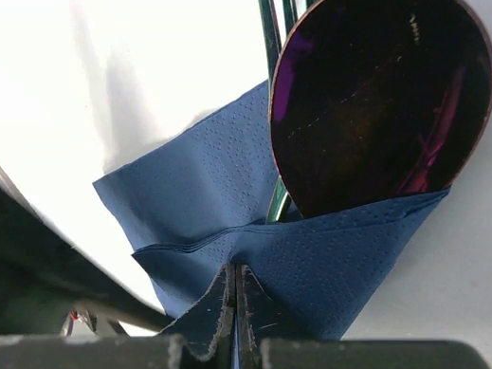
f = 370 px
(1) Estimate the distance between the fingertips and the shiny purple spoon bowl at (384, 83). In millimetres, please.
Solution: Measured at the fingertips, my distance to the shiny purple spoon bowl at (384, 83) is 94mm.
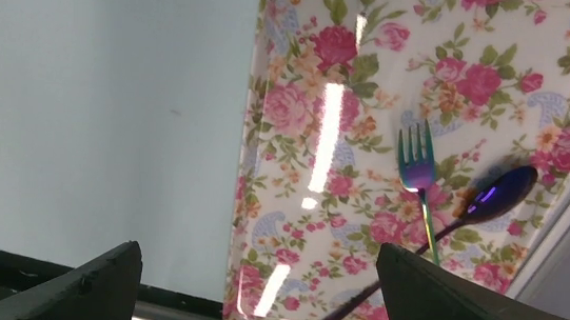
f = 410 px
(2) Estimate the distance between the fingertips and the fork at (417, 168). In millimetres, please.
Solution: Measured at the fingertips, my distance to the fork at (417, 168) is 170mm.
